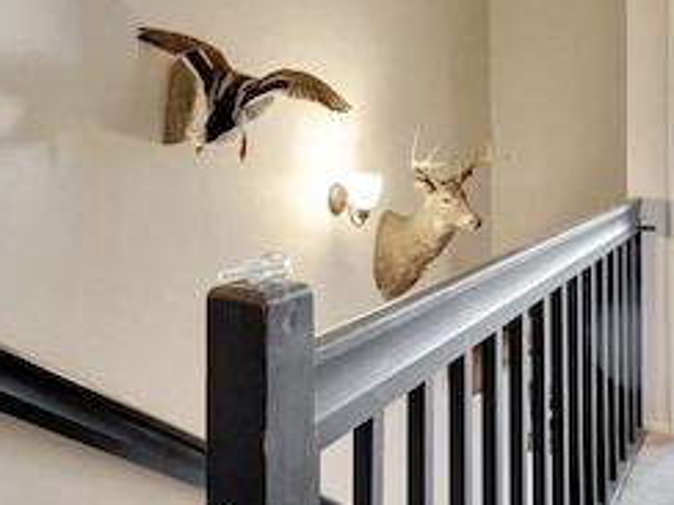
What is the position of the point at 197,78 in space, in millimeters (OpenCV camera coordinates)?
(-420, -523, 2040)

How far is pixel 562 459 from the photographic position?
1879 millimetres

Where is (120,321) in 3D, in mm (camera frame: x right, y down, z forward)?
(-624, 181, 2044)

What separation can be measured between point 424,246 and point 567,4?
1819mm

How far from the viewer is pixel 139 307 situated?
2.10 metres

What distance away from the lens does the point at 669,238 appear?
9.22 feet

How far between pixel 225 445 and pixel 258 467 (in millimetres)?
38

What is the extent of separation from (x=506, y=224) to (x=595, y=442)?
2.21m

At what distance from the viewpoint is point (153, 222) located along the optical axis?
2110 mm

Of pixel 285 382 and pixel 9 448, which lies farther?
pixel 9 448

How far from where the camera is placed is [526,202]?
13.9 ft

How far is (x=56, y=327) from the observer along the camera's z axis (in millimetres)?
1864

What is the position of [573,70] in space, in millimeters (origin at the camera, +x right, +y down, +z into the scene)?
(1292, -1039, 3982)

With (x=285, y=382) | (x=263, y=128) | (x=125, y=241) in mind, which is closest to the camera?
(x=285, y=382)

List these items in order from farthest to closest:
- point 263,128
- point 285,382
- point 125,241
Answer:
1. point 263,128
2. point 125,241
3. point 285,382

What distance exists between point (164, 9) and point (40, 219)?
74 centimetres

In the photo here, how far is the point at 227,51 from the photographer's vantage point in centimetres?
232

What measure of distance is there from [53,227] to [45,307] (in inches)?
8.0

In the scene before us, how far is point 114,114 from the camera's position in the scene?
1.94 metres

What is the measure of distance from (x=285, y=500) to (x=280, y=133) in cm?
200

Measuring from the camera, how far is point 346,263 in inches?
122

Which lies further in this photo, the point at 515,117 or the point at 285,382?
the point at 515,117
